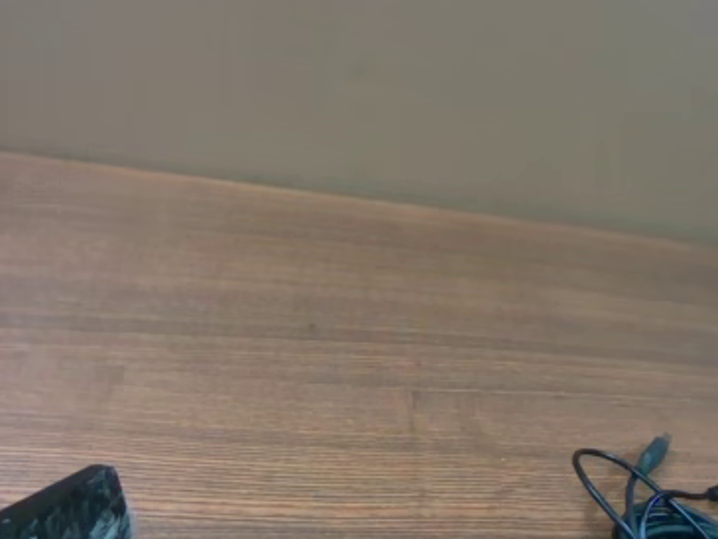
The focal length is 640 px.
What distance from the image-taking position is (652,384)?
0.419m

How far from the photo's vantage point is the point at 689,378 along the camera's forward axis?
0.432 meters

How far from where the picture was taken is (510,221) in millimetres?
630

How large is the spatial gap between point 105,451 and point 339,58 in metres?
0.395

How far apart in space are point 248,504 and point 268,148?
1.290ft

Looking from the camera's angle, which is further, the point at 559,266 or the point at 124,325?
the point at 559,266

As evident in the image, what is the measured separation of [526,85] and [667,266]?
22.3cm

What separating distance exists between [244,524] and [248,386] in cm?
9.3

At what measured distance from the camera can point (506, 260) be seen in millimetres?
554

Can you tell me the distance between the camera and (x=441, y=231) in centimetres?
58.7

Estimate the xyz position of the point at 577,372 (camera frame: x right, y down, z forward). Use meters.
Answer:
(0.150, 0.071, 0.422)

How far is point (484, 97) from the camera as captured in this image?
59.9cm

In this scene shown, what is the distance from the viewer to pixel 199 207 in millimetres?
557

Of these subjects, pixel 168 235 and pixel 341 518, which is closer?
pixel 341 518

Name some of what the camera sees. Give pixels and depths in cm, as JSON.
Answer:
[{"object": "plain beige wall", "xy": [439, 59], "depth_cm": 58.2}]

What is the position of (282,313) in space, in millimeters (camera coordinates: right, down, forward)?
(-50, 30, 436)

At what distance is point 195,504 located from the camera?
0.297m
